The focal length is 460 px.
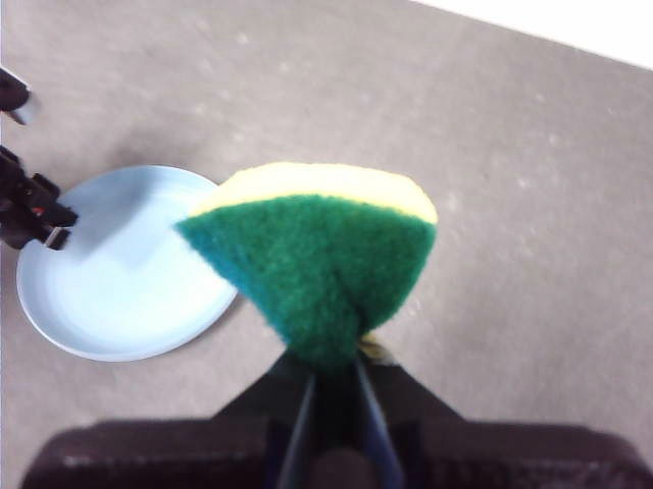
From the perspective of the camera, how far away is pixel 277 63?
1.980ft

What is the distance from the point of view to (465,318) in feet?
1.411

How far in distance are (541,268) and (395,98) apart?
272 millimetres

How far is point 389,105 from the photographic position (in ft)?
1.878

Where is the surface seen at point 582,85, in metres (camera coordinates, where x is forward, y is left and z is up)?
(0.608, -0.325, 0.209)

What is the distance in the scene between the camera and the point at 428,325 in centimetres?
42.5

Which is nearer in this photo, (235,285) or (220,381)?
(235,285)

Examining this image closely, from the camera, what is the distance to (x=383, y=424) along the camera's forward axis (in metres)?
0.077

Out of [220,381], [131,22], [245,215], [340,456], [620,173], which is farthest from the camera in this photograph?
[131,22]

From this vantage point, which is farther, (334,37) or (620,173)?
(334,37)

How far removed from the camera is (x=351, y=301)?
0.105 meters

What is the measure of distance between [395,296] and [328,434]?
0.121 feet

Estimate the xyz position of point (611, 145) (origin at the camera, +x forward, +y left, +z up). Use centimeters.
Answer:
(55.3, -33.1, 11.7)

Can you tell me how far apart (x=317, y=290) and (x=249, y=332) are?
32.9cm

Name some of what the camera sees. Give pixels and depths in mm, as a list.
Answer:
- cloth (317, 265): 100 mm
- plate (123, 276): 431 mm

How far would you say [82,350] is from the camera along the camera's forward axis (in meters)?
0.382

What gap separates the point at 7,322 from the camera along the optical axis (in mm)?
410

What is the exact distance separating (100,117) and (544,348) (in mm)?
537
